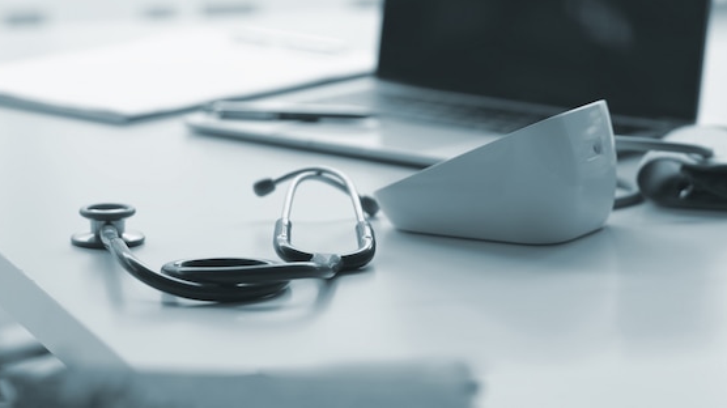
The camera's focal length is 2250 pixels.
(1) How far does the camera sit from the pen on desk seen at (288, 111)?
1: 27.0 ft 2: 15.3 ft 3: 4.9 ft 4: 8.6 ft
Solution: 3
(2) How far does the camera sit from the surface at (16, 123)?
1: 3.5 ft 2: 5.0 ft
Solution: 2
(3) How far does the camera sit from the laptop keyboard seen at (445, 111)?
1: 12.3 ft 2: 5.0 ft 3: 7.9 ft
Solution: 2
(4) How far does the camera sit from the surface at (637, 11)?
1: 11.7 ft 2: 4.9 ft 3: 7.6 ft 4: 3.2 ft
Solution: 2
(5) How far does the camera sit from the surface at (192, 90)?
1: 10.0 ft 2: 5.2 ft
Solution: 2
